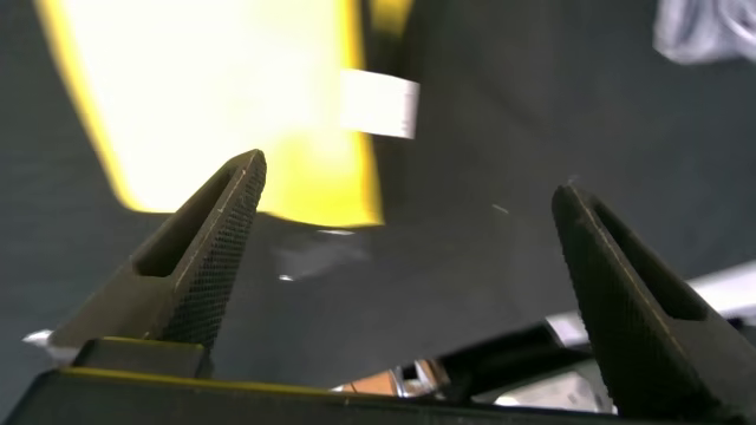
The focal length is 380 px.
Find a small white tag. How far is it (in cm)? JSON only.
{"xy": [379, 96], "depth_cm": 21.0}
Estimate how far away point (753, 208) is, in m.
0.36
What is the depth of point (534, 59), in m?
0.23
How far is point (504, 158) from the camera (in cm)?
25.2
